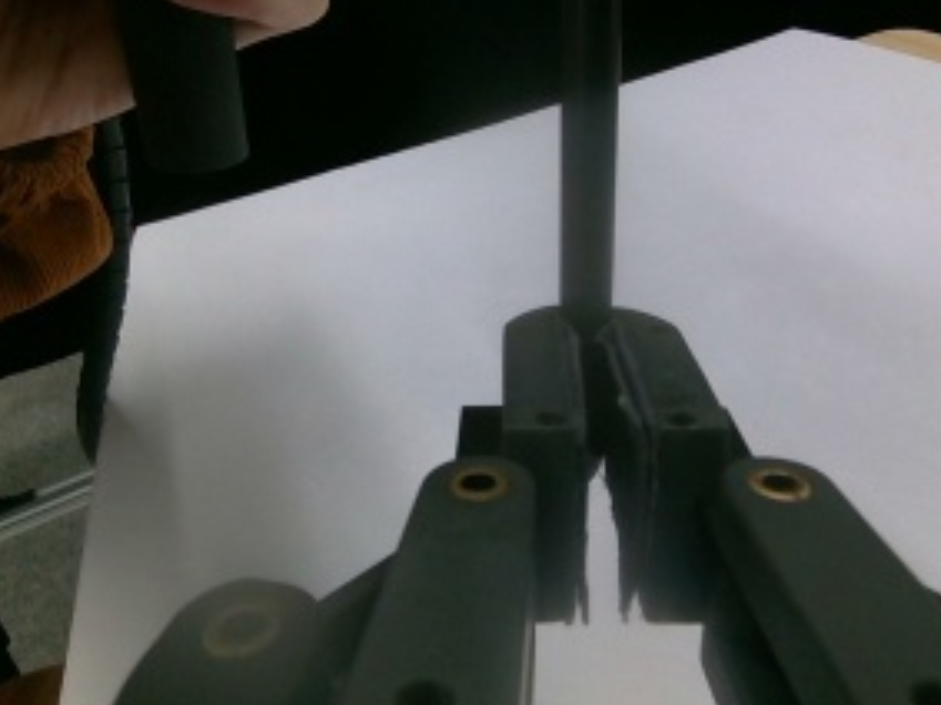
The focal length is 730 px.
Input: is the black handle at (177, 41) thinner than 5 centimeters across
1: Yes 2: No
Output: 1
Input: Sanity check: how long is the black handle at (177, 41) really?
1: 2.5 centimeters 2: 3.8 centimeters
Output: 2
